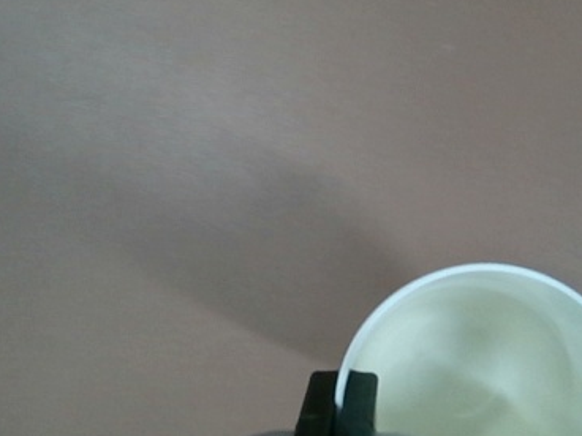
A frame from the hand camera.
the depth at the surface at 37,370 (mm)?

304 millimetres

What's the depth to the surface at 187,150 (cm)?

29.1 centimetres

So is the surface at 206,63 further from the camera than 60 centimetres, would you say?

nope

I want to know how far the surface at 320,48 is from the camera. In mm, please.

281 millimetres

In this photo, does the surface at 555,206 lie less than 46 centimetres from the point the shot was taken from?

yep

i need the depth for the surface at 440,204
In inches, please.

10.8 inches

